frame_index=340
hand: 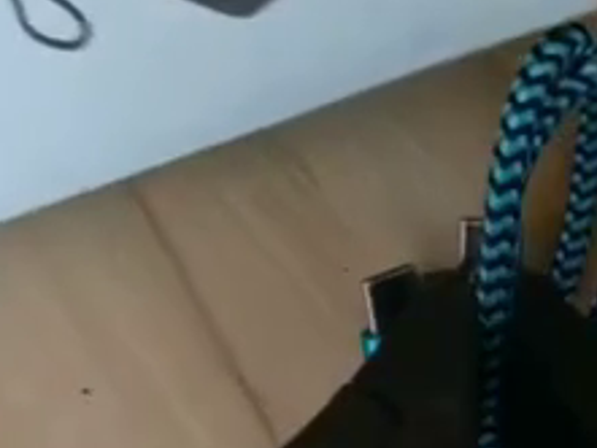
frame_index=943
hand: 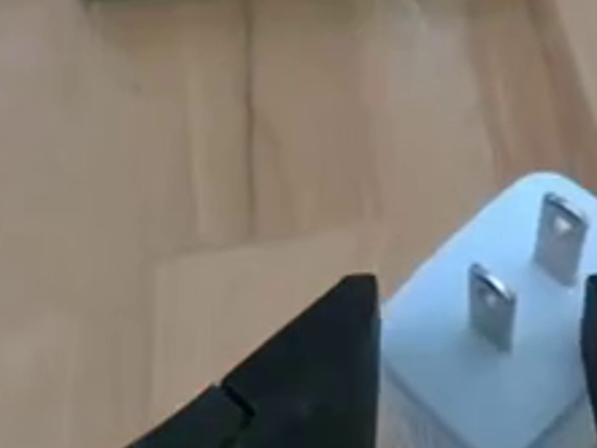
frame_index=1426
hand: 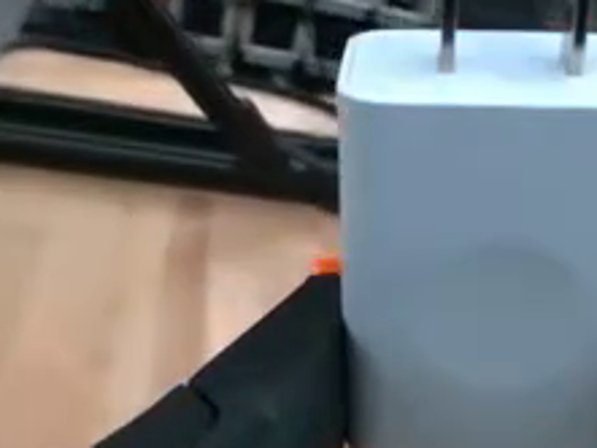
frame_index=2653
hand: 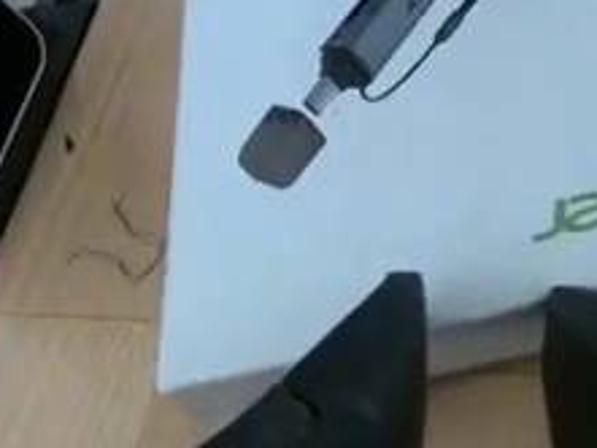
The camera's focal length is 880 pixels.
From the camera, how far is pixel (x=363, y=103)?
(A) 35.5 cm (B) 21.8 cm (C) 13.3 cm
(C)
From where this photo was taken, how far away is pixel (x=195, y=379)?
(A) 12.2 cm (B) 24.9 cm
(A)
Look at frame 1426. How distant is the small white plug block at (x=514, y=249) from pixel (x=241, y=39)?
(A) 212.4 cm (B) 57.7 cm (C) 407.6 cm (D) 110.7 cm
(A)
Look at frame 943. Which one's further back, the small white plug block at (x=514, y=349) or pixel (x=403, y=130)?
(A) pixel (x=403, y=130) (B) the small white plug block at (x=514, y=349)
(A)
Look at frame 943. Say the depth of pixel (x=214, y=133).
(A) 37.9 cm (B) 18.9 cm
(B)
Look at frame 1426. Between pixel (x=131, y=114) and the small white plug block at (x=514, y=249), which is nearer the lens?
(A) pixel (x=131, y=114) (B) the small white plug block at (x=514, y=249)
(B)
